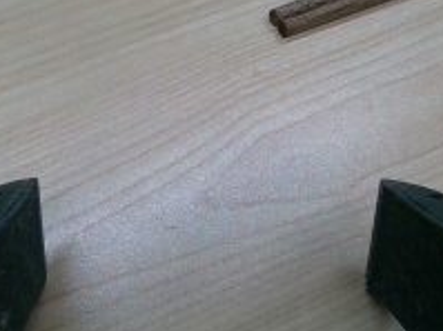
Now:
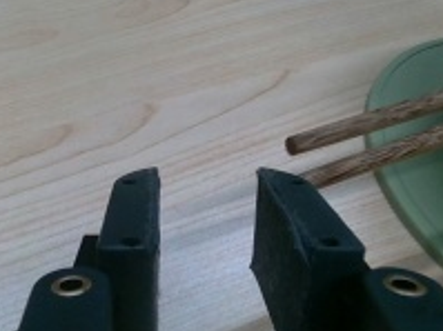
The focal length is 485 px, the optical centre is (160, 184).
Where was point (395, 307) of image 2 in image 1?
on the gripper
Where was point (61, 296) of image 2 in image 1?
on the gripper
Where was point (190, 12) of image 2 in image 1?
out of view
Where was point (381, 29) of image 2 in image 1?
out of view
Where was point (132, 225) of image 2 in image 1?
on the gripper
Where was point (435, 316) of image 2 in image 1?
on the gripper
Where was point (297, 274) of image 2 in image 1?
on the gripper
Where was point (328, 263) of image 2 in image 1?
on the gripper
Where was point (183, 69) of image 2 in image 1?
out of view
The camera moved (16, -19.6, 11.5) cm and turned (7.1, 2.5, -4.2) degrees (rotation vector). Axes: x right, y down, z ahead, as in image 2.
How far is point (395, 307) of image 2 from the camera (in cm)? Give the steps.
In image 1: it moves with the camera, so can't triangulate
Estimated depth ~ 6.6 cm
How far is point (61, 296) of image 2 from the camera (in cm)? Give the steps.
In image 1: it moves with the camera, so can't triangulate
Estimated depth ~ 6.9 cm
